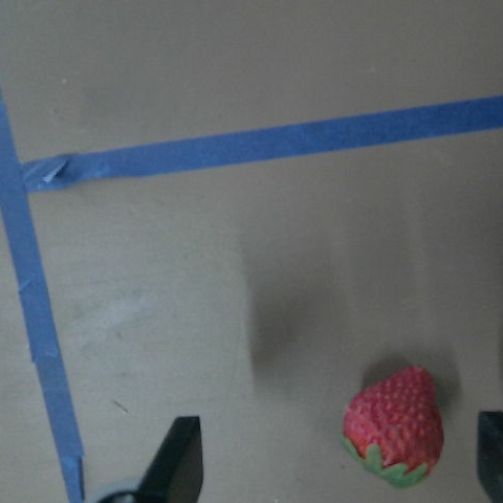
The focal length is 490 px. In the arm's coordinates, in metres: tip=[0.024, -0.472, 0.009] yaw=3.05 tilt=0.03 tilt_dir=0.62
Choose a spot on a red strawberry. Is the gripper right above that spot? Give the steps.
Red strawberry: at (393, 429)
Where the gripper would land: (337, 428)
Gap right in the image ≈ 0.018 m
Gap up in the image ≈ 0.005 m
Image right, in the arm's axes = (cos(yaw), sin(yaw)) = (cos(3.05), sin(3.05)) = (-0.996, 0.091)
Image up, in the arm's axes = (-sin(yaw), cos(yaw)) = (-0.091, -0.996)
Move = gap right × image right + gap up × image up = 0.018 × (-0.996, 0.091) + 0.005 × (-0.091, -0.996) = (-0.018, -0.003) m
Goal = tip + move = (0.024, -0.472) + (-0.018, -0.003) = (0.006, -0.475) m
Length of the move = √((-0.018)² + (-0.003)²) = 0.018 m
Lined up (within 0.02 m)? 0.018 < 0.02, so yes
